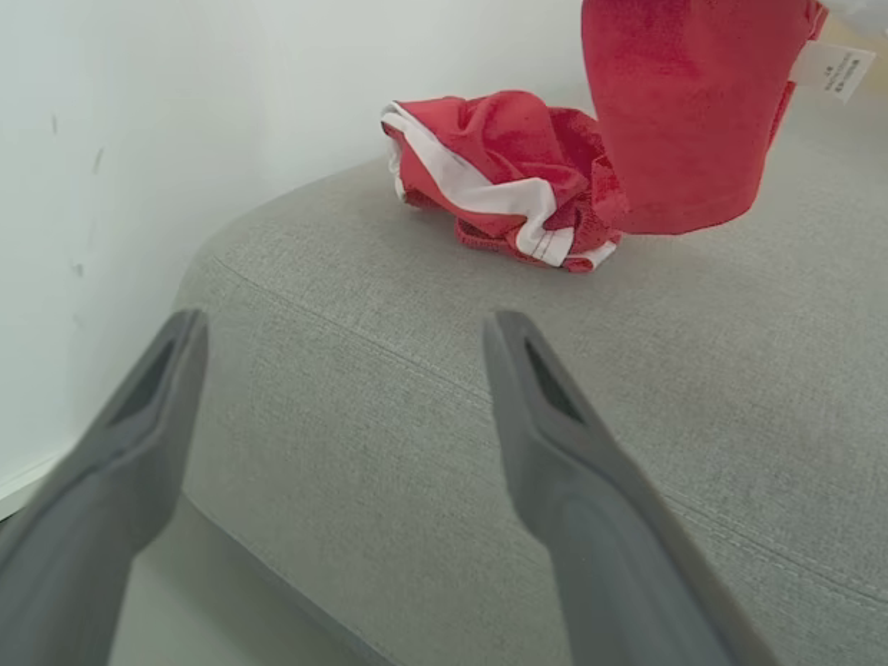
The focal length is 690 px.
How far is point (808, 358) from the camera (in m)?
0.395
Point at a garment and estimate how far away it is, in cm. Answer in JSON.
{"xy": [494, 158], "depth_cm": 45.2}
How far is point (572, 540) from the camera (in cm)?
8.2
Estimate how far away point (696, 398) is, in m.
0.370
